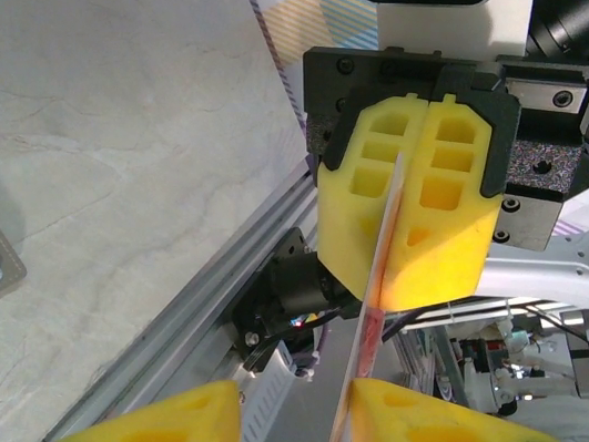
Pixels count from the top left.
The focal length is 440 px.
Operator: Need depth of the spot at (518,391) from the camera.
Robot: 123.2 cm
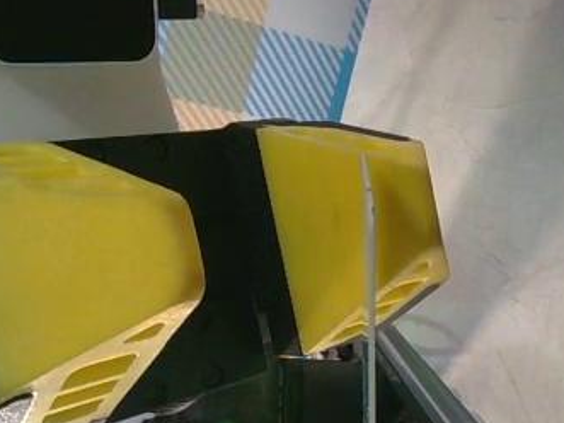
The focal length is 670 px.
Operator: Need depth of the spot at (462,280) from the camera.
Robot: 39.0 cm
